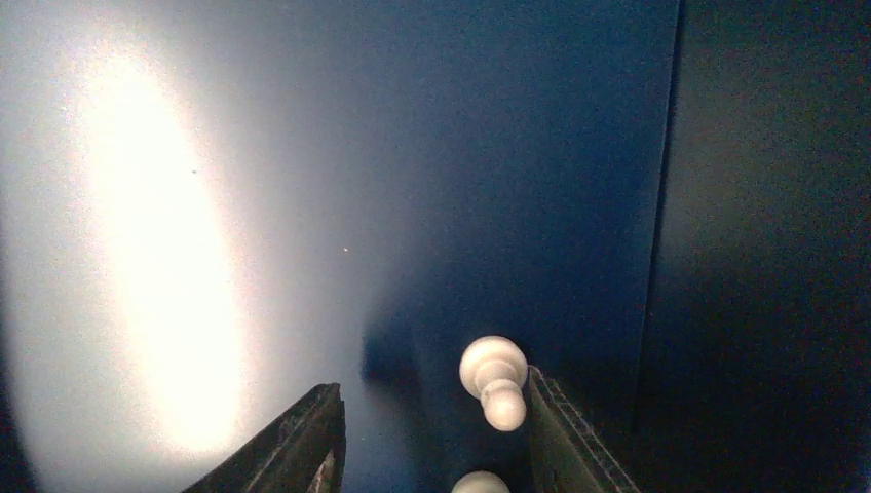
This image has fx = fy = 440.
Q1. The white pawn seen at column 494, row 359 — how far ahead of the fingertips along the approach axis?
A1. 0.9 cm or so.

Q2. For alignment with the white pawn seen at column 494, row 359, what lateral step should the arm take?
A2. I'd say 1.1 cm to the right.

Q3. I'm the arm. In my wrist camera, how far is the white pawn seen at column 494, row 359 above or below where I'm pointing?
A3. 0.6 cm up in the wrist view.

